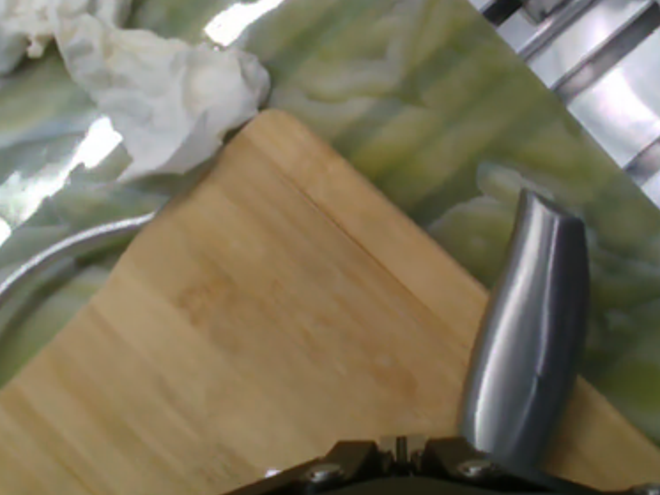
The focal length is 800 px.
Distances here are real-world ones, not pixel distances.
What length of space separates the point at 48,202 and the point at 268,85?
0.310 ft

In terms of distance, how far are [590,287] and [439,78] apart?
0.096 metres

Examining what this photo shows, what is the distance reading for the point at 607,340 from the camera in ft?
0.897

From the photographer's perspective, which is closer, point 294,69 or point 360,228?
point 360,228

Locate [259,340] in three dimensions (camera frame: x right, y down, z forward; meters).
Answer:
(-0.024, 0.032, 0.279)

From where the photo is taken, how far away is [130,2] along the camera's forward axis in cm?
31.6

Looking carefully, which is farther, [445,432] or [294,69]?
[294,69]

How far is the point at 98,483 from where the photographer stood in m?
0.285

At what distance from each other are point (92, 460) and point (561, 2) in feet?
0.763

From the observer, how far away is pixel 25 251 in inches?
12.49

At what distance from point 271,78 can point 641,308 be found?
160mm

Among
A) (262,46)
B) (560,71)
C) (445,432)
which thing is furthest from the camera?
(262,46)

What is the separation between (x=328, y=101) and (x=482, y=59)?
60 mm

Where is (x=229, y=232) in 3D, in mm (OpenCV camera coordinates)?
(-35, -5, 285)

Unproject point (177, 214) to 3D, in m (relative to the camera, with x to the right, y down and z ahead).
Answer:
(-0.053, -0.012, 0.289)

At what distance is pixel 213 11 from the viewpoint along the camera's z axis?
12.28 inches

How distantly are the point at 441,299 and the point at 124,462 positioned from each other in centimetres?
12.1

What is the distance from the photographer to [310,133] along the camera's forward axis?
0.934 feet

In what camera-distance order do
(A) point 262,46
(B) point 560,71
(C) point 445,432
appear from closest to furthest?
(C) point 445,432 < (B) point 560,71 < (A) point 262,46

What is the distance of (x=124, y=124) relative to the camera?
31.0 centimetres

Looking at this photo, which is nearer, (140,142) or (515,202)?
(515,202)

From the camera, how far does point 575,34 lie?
28.7cm

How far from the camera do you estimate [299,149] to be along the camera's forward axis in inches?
11.15
